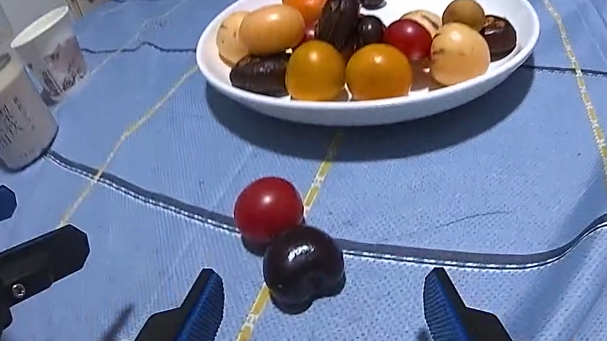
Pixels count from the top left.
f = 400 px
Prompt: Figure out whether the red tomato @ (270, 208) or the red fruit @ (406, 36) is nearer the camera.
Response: the red tomato

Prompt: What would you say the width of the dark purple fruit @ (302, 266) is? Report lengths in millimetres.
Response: 33 mm

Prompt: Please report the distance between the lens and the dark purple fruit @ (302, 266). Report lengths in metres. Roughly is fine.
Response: 0.15 m

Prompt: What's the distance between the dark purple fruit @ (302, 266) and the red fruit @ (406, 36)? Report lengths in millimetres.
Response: 147 mm

